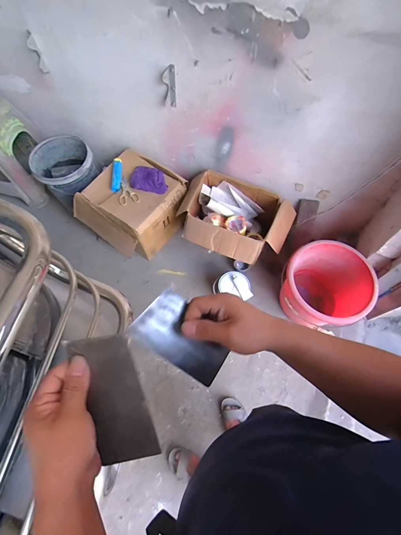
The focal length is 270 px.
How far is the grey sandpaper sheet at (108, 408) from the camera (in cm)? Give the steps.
Edge pixels: (93, 337), (131, 460)
True size ≈ 13.4 cm
Size in pixels = √((131 − 93)² + (460 − 337)²) = 129 px
Distance = focal length × true size / size in pixels = 270 × 13.4 / 129 = 28.0 cm
